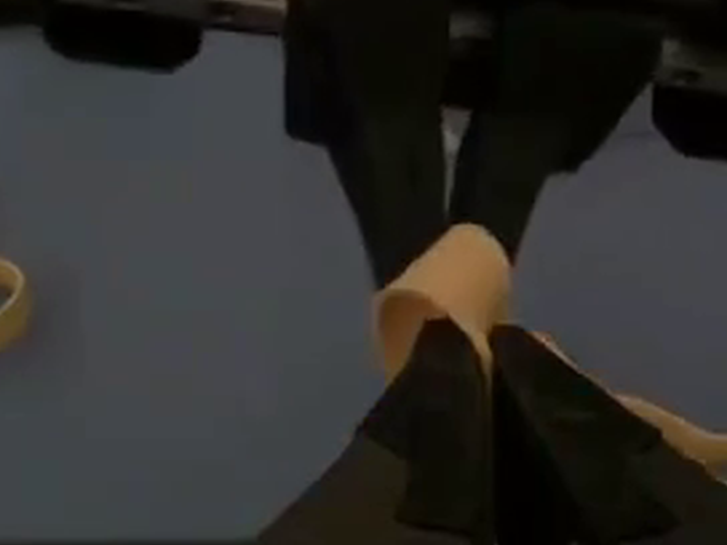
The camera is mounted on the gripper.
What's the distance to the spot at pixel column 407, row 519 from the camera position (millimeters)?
Around 62 millimeters.
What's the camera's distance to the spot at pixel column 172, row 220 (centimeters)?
The depth is 39.4 centimeters.
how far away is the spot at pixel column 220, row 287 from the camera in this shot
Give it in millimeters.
That's 367 millimeters.
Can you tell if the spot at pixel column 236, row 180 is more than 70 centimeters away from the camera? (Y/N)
N.
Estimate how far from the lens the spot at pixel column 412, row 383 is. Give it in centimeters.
The depth is 8.8 centimeters.
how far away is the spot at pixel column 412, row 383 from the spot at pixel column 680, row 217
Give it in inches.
About 13.2 inches.
